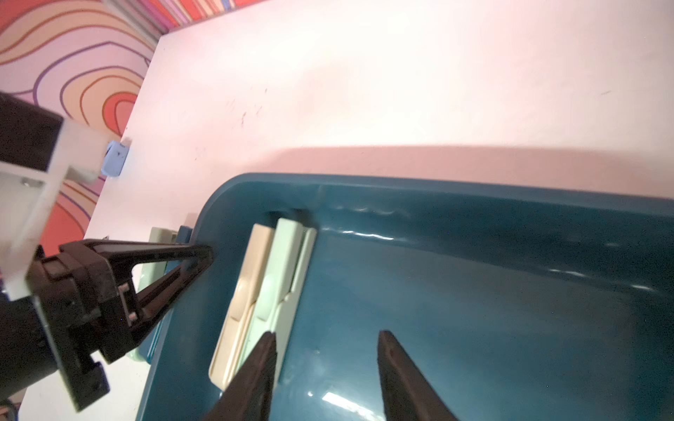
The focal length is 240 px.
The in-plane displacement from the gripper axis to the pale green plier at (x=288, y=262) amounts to 3.5 centimetres to the left and 4.1 centimetres down.
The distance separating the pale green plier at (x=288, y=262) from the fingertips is 11.4 centimetres.
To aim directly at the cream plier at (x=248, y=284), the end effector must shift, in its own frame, down.
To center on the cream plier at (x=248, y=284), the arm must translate left.
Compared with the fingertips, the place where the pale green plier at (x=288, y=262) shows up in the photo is higher.
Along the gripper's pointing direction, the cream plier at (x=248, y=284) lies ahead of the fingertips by 9.8 centimetres.
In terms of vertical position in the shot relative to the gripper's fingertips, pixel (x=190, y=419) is further down.
